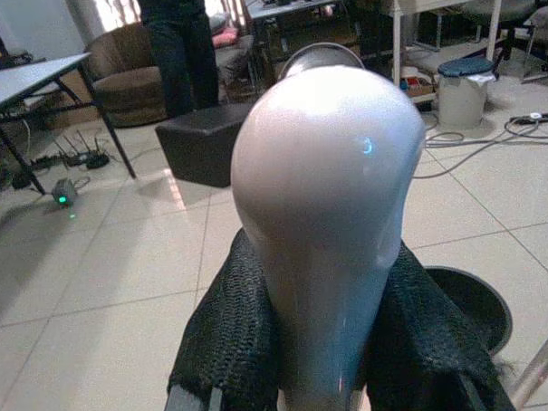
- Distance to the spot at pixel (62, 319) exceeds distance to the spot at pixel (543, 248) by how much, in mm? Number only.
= 164
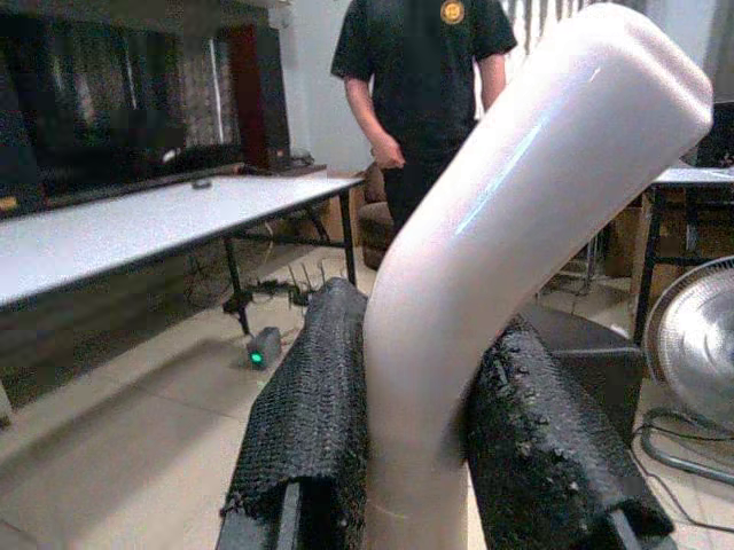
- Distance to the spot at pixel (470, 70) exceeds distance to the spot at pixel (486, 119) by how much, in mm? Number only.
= 1199
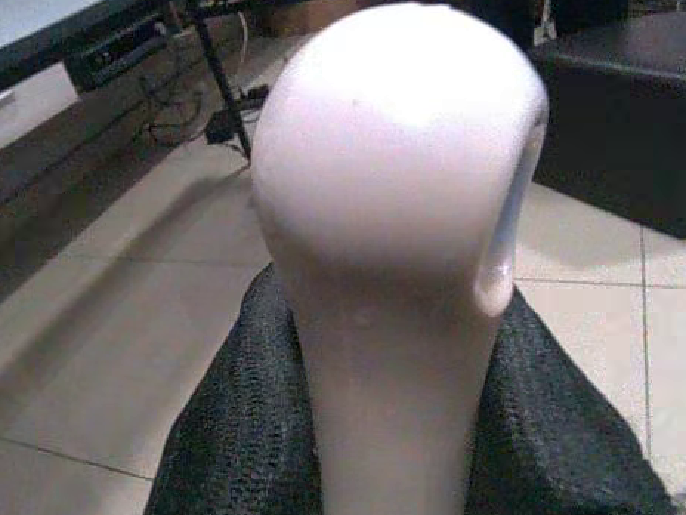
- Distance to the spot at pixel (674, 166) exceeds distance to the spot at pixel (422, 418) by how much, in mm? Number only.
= 887
